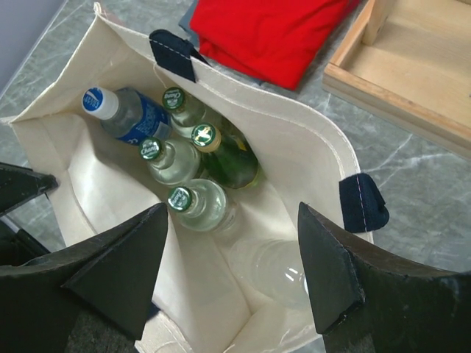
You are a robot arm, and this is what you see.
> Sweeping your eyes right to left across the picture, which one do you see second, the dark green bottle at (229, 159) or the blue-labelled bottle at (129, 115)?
the blue-labelled bottle
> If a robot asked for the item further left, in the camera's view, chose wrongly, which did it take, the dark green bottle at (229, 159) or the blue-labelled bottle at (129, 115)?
the dark green bottle
